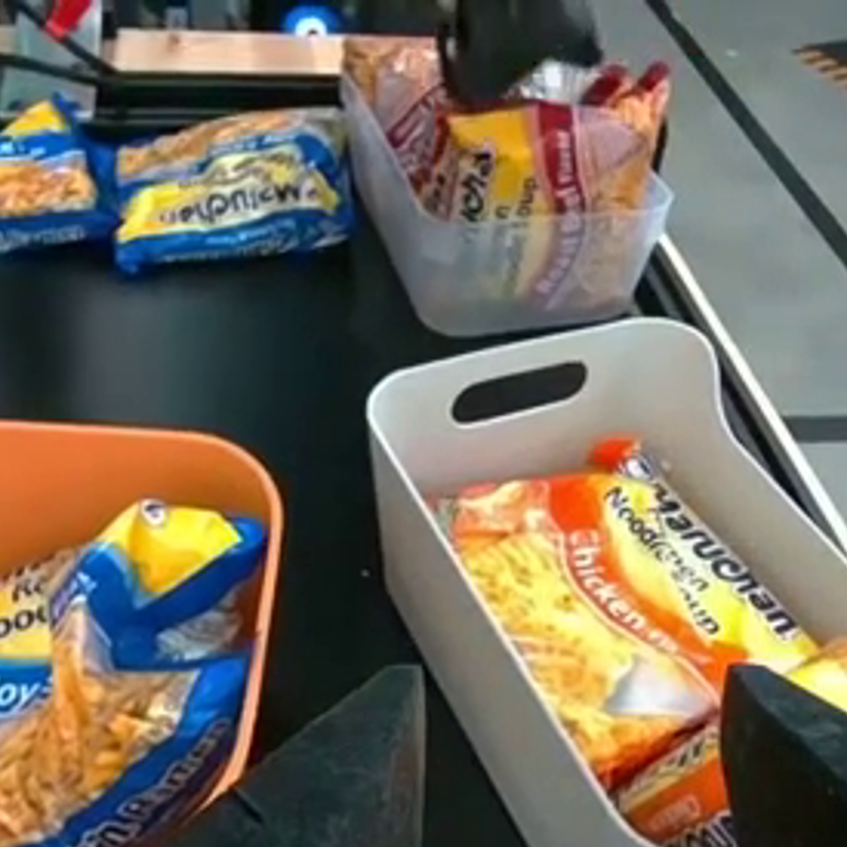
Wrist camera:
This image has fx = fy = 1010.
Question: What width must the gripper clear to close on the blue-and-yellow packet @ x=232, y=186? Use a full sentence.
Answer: To fit around the blue-and-yellow packet @ x=232, y=186, the fingers should spread 0.114 m.

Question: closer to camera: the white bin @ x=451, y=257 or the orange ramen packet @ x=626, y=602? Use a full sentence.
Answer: Of the white bin @ x=451, y=257 and the orange ramen packet @ x=626, y=602, the shallower in depth is the orange ramen packet.

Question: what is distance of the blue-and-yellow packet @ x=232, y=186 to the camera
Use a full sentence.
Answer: The blue-and-yellow packet @ x=232, y=186 appears at a camera distance of 0.510 m.

